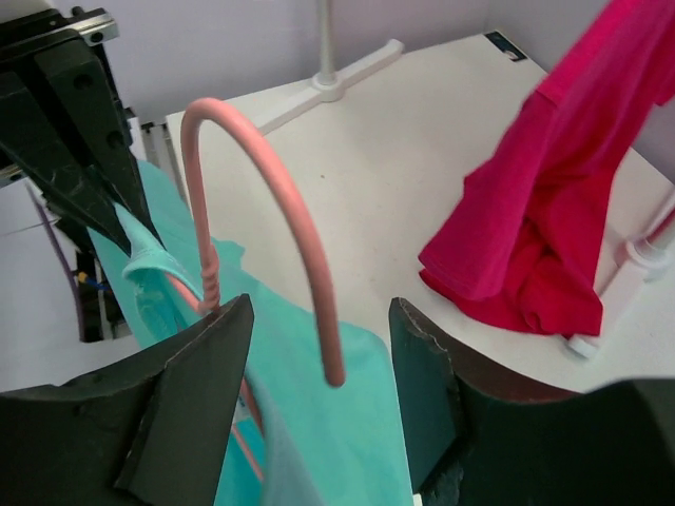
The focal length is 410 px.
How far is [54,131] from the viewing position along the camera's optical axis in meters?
0.183

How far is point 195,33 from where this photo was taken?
2.220ft

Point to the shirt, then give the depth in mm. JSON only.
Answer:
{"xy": [538, 211], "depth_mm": 536}

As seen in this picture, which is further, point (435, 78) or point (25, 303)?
point (435, 78)

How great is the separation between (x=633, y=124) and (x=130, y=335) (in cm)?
67.7

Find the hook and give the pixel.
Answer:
(276, 195)

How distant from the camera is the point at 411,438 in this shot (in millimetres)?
110

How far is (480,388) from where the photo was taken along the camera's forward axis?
68 mm

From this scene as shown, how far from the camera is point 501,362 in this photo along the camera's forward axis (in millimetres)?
483

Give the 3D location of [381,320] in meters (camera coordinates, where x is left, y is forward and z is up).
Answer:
(-0.054, 0.515, -0.077)

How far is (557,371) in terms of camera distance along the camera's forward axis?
475 mm

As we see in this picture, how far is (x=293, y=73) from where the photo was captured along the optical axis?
80.3 centimetres

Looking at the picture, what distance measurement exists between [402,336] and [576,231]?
1.705ft

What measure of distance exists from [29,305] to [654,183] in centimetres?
91.0

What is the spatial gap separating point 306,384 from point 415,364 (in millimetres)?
379

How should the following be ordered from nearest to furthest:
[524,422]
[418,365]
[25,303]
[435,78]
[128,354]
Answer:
[524,422] → [418,365] → [128,354] → [25,303] → [435,78]

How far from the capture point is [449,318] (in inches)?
20.25

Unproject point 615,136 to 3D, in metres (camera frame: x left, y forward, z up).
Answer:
(-0.355, 0.523, 0.157)

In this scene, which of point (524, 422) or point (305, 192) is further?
point (305, 192)
